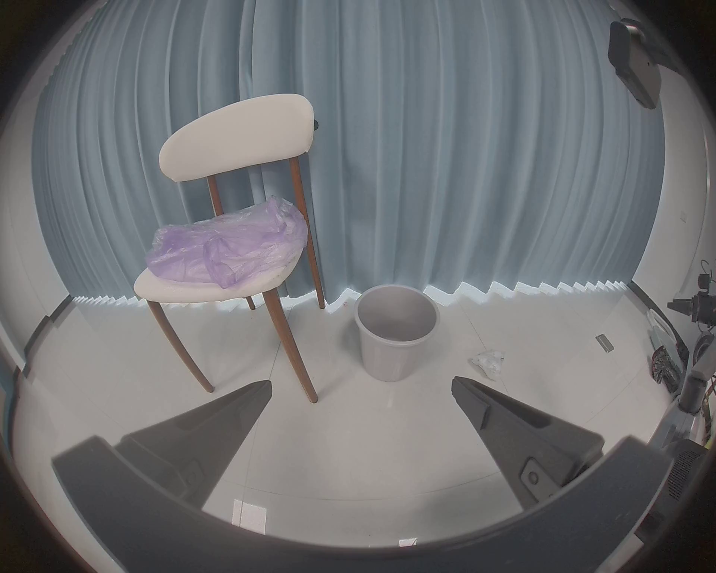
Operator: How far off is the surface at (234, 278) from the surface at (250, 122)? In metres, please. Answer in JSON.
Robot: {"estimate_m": 0.463}
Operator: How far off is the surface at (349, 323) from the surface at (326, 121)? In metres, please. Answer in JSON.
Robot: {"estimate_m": 0.750}
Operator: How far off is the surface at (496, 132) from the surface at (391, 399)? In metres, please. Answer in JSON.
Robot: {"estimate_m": 1.017}
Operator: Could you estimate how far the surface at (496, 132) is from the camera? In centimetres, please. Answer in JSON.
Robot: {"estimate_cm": 50.6}
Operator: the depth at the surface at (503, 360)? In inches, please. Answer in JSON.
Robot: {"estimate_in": 23.7}
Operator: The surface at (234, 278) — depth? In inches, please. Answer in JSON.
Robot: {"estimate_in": 10.1}
